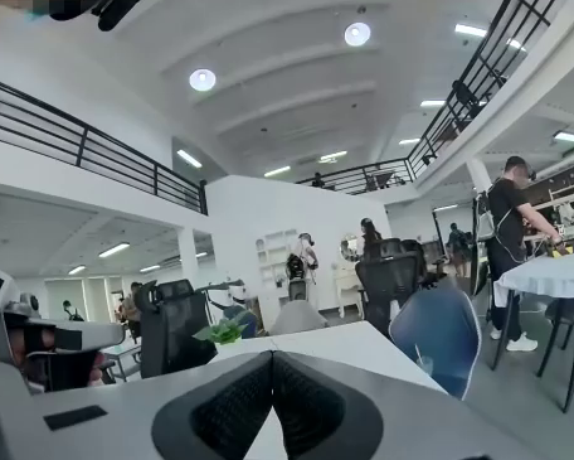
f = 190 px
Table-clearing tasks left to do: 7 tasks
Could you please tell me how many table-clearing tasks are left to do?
7 tasks
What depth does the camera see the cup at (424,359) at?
0.64 m.
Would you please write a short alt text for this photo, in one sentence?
Wide-angle view of a bright, white two-level room with people, chairs and tables.
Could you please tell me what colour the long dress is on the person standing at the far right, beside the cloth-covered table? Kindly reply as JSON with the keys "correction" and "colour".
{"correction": "The person at the far right is not wearing a long dress, but a short-sleeved top and trousers.", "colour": "black"}
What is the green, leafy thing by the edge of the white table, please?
A plant
